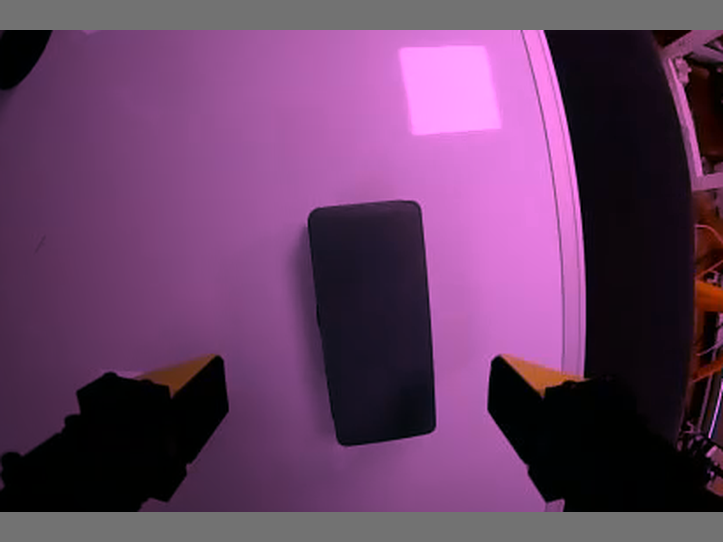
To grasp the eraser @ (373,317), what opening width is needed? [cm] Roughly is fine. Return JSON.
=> {"answer_cm": 5}
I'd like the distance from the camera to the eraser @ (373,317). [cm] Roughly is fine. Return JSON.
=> {"answer_cm": 15}
